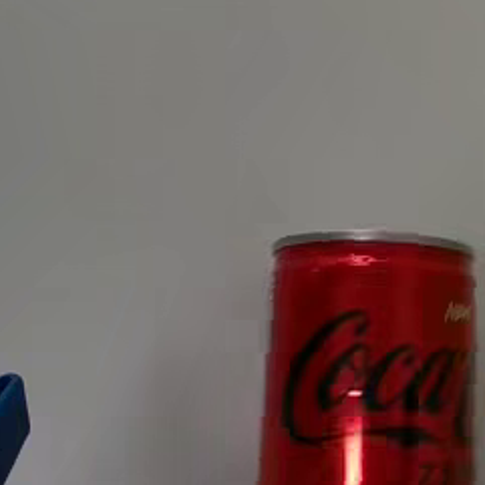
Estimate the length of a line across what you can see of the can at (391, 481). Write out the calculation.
Actual size ~ 4.8 cm
Edges: (258, 478), (472, 483)
Size in the image = sqrt((472 - 258)**2 + (483 - 478)**2) = 214 px
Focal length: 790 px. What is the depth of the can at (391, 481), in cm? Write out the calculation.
Distance from the camera = focal length * actual size / size in the image = 790 * 4.8 / 214 = 17.7 cm
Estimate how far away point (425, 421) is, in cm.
17.2
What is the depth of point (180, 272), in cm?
22.5
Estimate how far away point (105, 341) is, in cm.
21.8
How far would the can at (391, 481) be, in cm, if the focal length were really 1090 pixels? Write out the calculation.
Distance from the camera = focal length * actual size / size in the image = 1090 * 4.8 / 214 = 24.4 cm
